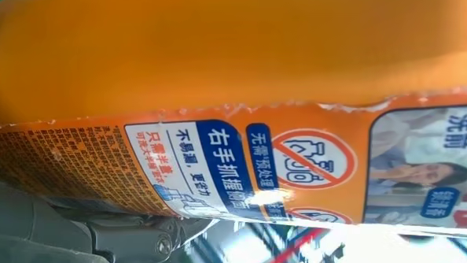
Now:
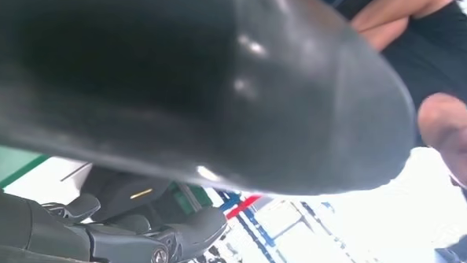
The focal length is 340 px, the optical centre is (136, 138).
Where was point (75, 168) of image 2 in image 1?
hidden
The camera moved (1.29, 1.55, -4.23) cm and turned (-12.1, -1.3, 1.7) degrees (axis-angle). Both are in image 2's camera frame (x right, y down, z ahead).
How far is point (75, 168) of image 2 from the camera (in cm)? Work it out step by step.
In image 1: hidden, so can't triangulate
Depth by eye ≈ 89.8 cm
